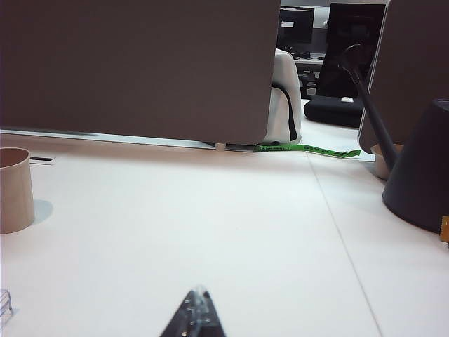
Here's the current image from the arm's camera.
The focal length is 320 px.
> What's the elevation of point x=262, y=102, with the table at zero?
11.6 centimeters
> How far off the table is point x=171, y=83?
14.3 centimeters
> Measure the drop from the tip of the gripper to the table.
17.6 centimeters
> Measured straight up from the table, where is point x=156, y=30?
24.2 centimeters
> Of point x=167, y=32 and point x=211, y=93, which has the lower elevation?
point x=211, y=93
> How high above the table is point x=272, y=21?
26.8 centimeters
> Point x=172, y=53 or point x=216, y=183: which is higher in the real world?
point x=172, y=53
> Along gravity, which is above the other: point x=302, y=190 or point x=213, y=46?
point x=213, y=46
